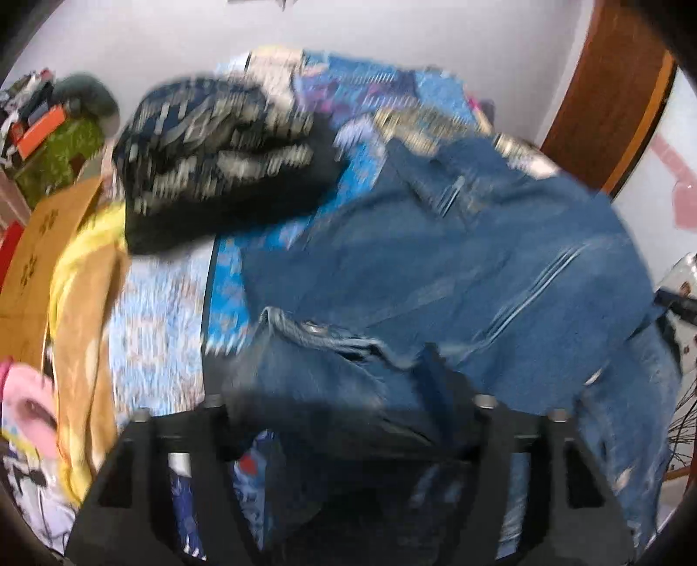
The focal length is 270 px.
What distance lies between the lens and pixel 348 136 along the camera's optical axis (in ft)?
1.11

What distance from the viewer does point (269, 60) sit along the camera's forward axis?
1.424 ft

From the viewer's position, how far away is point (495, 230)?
22.4 cm

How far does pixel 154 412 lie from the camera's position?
0.571 feet

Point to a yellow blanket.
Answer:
(79,261)

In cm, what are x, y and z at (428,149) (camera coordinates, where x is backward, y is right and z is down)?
(-28.4, 9.5, -15.8)

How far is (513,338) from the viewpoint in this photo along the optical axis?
0.15m

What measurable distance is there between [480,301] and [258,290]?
0.548 ft

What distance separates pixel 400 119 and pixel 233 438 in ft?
1.26

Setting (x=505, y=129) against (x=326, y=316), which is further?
(x=505, y=129)

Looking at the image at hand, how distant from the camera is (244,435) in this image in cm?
7.5

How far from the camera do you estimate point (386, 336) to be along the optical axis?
0.17 m

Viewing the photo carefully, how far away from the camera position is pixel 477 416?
0.07 m

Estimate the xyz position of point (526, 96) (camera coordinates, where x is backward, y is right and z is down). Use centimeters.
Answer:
(-129.4, 130.7, -135.8)

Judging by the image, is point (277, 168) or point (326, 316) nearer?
point (326, 316)

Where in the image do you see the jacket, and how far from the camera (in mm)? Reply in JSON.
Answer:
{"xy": [436, 261], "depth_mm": 212}

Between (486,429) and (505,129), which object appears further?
(505,129)

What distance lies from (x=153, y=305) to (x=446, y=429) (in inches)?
10.45

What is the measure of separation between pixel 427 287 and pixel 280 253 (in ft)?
0.40

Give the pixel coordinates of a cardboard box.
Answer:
(44, 244)
